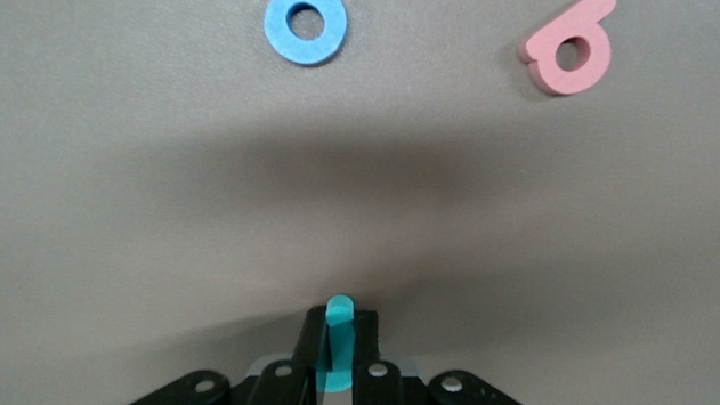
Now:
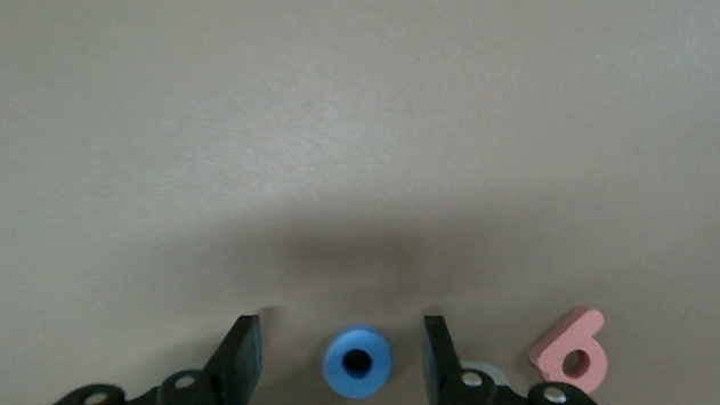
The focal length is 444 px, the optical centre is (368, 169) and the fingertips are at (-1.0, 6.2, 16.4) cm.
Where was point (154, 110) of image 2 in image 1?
out of view
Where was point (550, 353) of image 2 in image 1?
[544, 37]
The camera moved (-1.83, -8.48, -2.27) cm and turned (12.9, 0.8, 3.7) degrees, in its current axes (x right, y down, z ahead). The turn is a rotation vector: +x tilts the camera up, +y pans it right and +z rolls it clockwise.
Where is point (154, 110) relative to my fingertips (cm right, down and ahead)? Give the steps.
Match in image 1: out of view, so can't triangulate
Depth ≈ 16.8 cm
Right of the camera = (x - centre x) * depth / focal length = (154 - 368) * 16.8 / 444 = -8.1 cm
Down from the camera = (y - centre y) * depth / focal length = (110 - 169) * 16.8 / 444 = -2.2 cm
Offset = (right, down, depth) - fingertips = (-8.1, -2.2, 16.8) - (-1.0, 6.2, 16.4) = (-7.1, -8.4, 0.4) cm
Would the fingertips close on that exact spot? no
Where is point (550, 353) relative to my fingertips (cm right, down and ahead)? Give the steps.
Match in image 1: (544, 37)
Lens distortion: small
Corrected for the turn = (544, 37) rotated by (-12.9, -0.8, -3.7) degrees = (524, 131)
Shift in y = 131 - 353 = -222 px
Pixels from centre = 131 - 169 = -38 px
Depth = (focal length * move down - pixels from centre * move ahead) / shift = (444 * (-8.48) - (-38) * (-2.27)) / (-222) = (-3765.12 - 86.26) / (-222) = -3851.38 / (-222) = 17.3 cm
Right of the camera = (x - centre x) * depth / focal length = (550 - 368) * 17.3 / 444 = 7.1 cm
Down from the camera = (y - centre y) * depth / focal length = (353 - 169) * 17.3 / 444 = 7.2 cm
Offset = (right, down, depth) - fingertips = (7.1, 7.2, 17.3) - (-1.0, 6.2, 16.4) = (8.1, 1.0, 0.9) cm
Would the fingertips close on that exact spot? no
